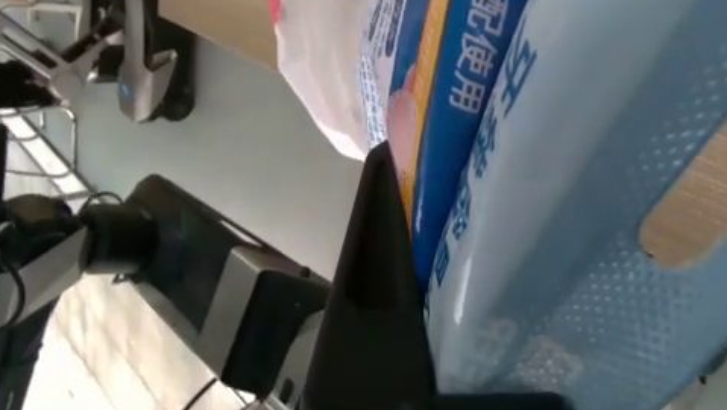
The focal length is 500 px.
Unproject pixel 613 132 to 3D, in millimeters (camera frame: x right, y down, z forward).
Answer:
(26, -8, 51)

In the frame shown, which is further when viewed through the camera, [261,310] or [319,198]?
[319,198]

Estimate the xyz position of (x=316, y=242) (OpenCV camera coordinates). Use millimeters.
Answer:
(-146, 115, 1574)

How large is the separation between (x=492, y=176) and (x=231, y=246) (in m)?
0.516

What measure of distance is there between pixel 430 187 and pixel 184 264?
55.6cm

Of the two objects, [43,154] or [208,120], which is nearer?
[208,120]

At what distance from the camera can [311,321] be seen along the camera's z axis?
1.637 feet

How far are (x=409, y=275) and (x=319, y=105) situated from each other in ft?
0.903

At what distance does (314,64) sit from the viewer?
1.142ft

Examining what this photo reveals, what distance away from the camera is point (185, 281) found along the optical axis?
1.898 feet

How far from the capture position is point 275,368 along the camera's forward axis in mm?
527

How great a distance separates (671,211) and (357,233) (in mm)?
301

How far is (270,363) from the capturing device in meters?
0.527

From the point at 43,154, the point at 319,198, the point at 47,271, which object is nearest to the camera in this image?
the point at 47,271

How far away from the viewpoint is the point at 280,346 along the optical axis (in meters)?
0.524

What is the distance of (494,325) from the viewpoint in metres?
0.065

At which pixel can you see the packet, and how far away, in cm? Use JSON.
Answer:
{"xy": [580, 172], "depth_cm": 5.3}

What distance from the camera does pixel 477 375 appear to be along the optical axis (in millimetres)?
67
